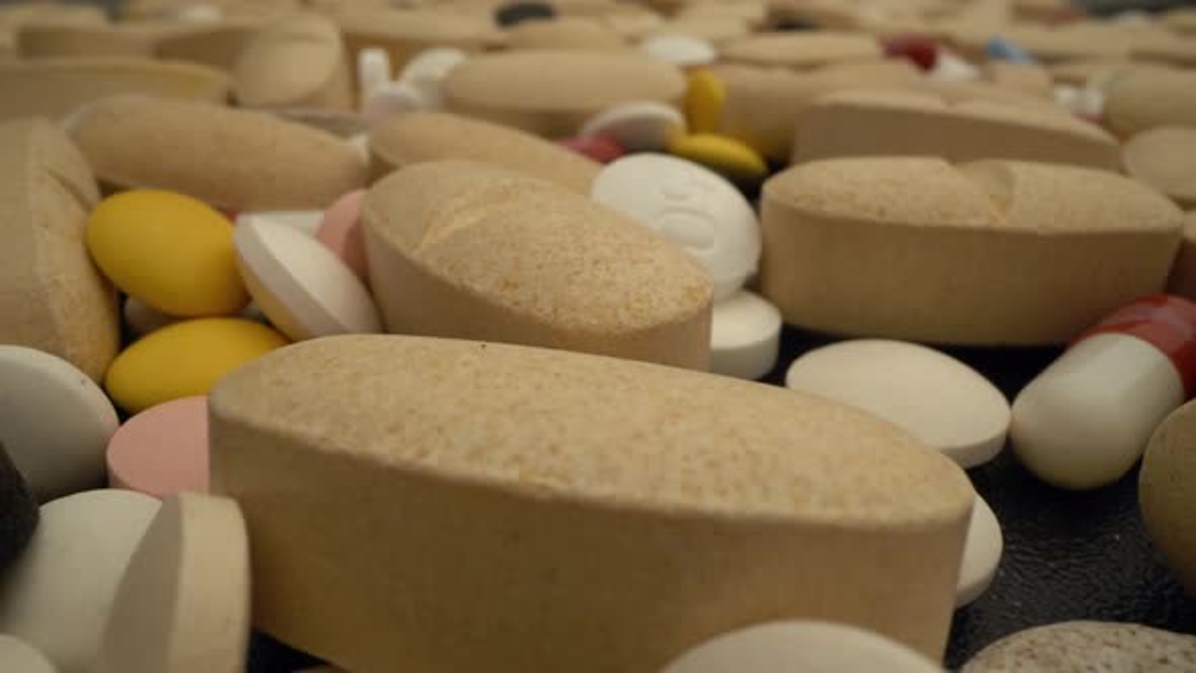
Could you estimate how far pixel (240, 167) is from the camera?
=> ~2.4 in
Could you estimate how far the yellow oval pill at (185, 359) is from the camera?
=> ~1.9 in
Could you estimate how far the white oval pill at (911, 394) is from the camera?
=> ~1.9 in
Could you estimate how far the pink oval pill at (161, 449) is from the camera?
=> ~1.7 in
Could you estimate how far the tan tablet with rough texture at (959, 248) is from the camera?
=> ~2.1 in
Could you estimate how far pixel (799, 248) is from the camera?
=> ~2.2 in
